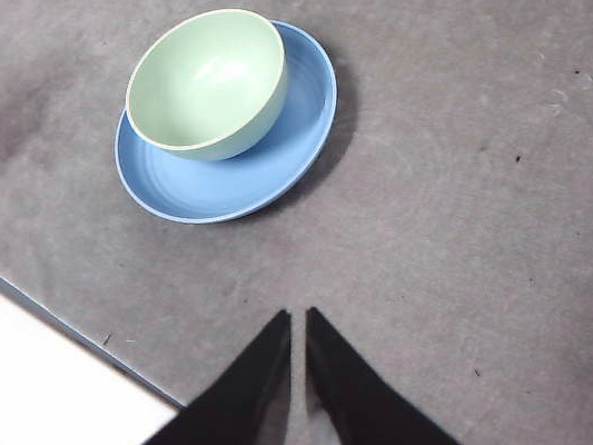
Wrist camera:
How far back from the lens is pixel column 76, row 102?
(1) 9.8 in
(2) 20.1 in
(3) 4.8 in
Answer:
(2)
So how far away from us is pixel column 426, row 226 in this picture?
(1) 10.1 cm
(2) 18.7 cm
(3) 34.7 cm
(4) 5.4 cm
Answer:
(3)
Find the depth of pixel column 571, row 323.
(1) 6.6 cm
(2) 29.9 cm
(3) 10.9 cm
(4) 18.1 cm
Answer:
(2)
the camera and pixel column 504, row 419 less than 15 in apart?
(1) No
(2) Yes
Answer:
(2)
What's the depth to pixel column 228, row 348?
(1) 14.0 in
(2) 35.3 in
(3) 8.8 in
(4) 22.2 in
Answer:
(1)
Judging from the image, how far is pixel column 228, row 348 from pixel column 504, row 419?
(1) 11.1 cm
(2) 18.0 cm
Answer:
(2)
